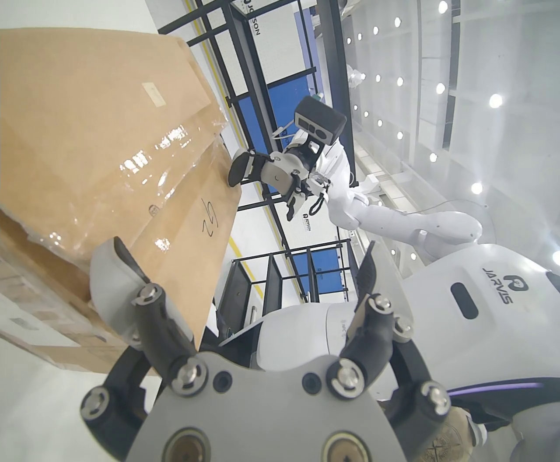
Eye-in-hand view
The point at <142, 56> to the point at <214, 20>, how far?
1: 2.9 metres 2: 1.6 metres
1: 2.9 metres

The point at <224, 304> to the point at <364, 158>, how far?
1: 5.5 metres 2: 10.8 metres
1: 5.5 metres

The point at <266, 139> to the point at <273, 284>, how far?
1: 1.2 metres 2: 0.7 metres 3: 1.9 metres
1: 1.2 metres

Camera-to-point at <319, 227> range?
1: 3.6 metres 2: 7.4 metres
1: 3.6 metres

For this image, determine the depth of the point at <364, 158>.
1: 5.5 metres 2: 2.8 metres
1: 5.5 metres

